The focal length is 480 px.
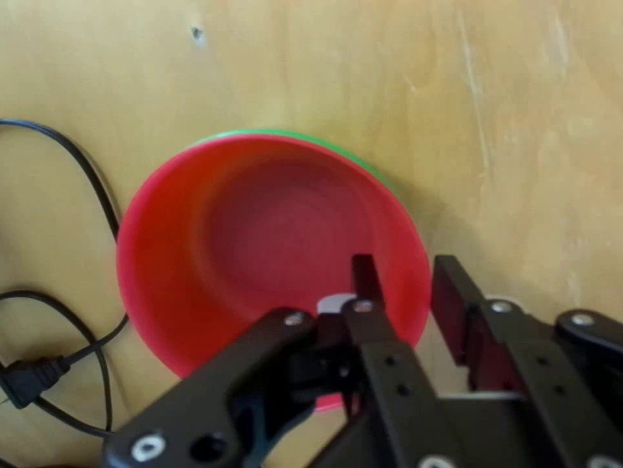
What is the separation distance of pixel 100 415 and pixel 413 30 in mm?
274

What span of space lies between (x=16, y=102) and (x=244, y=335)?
0.180 m

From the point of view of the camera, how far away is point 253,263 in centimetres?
22.9

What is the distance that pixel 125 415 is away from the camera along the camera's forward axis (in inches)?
11.36

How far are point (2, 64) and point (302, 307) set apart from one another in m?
0.175

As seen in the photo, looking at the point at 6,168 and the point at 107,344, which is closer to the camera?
the point at 6,168

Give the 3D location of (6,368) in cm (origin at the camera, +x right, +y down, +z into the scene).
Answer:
(-17.3, 7.6, 27.0)

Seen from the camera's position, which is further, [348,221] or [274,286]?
[274,286]

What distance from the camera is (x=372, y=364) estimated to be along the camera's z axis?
9.5 cm

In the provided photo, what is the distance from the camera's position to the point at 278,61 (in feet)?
0.648

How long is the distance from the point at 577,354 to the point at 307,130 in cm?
13.6

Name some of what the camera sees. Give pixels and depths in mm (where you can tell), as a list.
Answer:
- green bowl (291, 134)
- plug (30, 381): 265 mm
- pink-red bowl (277, 221): 218 mm

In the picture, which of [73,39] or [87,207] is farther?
[87,207]

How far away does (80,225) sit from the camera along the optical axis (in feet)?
0.786

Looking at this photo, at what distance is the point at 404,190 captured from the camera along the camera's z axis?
0.697 feet

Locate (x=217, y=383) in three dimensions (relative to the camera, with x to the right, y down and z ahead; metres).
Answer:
(-0.019, 0.030, 0.096)

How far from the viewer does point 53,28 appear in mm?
204

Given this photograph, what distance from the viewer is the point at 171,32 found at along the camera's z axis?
0.199m
